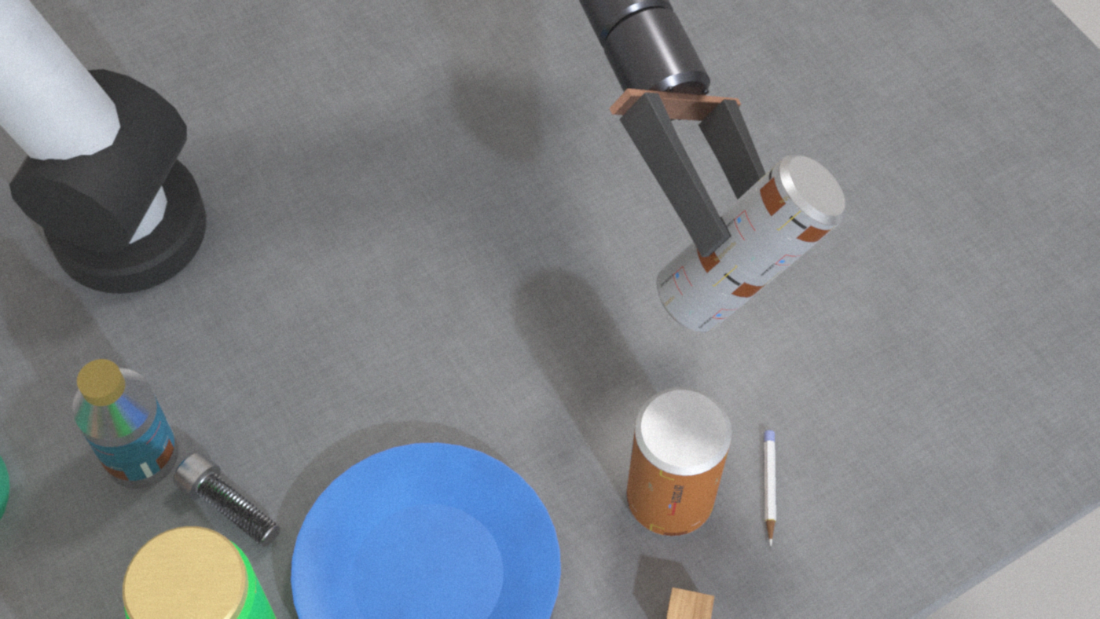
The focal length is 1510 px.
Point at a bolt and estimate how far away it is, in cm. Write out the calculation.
Pixel: (223, 497)
Edge pixels: (181, 463), (274, 540)
Size in the image = √((274 − 181)² + (540 − 463)²) = 121 px
Physical size ≈ 9.0 cm
Distance from the camera = focal length × physical size / size in the image = 1510 × 9.0 / 121 = 112.3 cm
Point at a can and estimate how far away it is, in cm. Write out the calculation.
Pixel: (753, 243)
Edge pixels: (669, 313), (831, 174)
Size in the image = √((831 − 669)² + (313 − 174)²) = 213 px
Physical size ≈ 13.9 cm
Distance from the camera = focal length × physical size / size in the image = 1510 × 13.9 / 213 = 98.5 cm
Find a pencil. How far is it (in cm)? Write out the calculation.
Pixel: (769, 482)
Edge pixels: (769, 430), (770, 545)
Size in the image = √((770 − 769)² + (545 − 430)²) = 115 px
Physical size ≈ 9.0 cm
Distance from the camera = focal length × physical size / size in the image = 1510 × 9.0 / 115 = 118.2 cm
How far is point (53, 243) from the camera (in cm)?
119.8
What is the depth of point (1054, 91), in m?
1.324
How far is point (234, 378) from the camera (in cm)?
117.9
